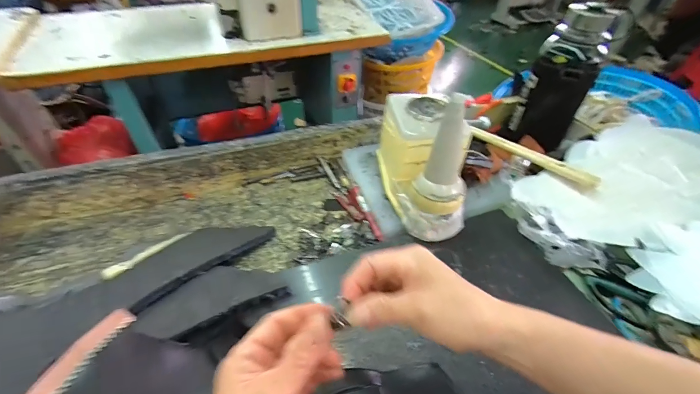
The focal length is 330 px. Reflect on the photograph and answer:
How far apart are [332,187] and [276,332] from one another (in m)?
0.379

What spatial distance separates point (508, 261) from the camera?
1.443 ft

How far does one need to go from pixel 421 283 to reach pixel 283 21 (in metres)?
1.172

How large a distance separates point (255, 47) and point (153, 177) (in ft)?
2.633

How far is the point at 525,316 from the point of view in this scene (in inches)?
9.05

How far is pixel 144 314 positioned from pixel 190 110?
1578mm

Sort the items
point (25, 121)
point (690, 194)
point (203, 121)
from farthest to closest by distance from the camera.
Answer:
point (203, 121) → point (25, 121) → point (690, 194)

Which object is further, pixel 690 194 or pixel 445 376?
pixel 690 194

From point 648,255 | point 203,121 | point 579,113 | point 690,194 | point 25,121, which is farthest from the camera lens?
point 203,121

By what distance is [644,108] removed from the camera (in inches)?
40.97

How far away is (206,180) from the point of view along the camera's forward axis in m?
0.566

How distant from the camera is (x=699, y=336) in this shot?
15.51 inches

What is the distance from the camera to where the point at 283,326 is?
0.220 meters

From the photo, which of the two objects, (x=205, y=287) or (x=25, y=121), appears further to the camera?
(x=25, y=121)

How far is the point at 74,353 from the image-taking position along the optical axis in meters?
0.260

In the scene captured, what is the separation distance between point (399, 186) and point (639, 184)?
37.1 cm

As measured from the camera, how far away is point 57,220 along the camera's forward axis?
504mm

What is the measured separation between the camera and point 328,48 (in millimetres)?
1230

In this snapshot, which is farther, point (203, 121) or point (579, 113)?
point (203, 121)

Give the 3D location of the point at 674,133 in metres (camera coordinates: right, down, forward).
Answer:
(0.520, -0.102, 0.524)

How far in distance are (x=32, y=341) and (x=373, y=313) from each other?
0.371 meters

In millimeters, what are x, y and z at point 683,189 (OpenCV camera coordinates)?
(511, -12, 502)

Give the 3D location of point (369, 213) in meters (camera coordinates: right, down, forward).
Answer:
(0.031, 0.026, 0.521)
